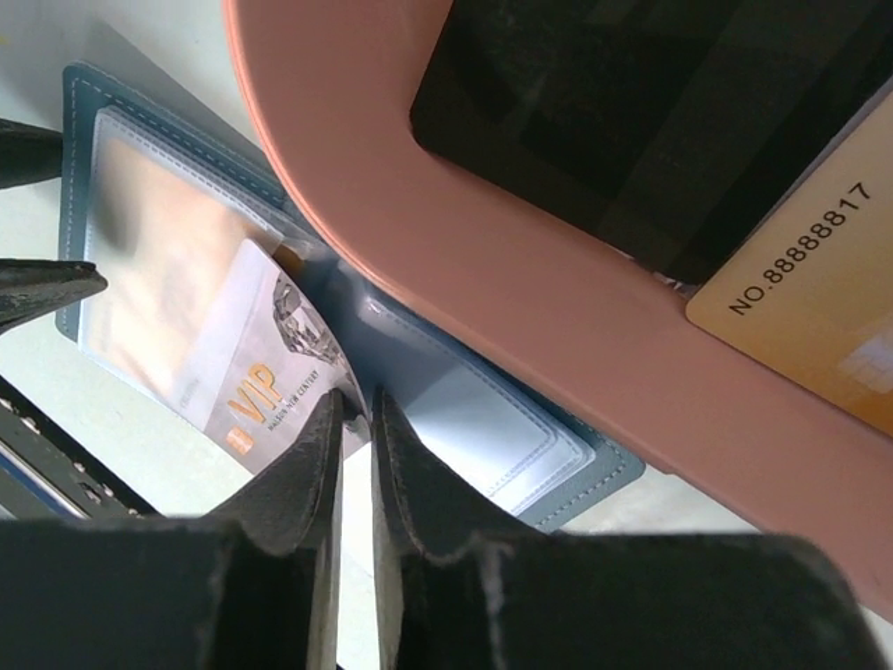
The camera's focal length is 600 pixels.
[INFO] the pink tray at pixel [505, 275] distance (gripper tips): 67 mm
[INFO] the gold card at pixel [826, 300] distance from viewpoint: 89 mm
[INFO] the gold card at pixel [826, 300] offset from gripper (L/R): 71 mm right
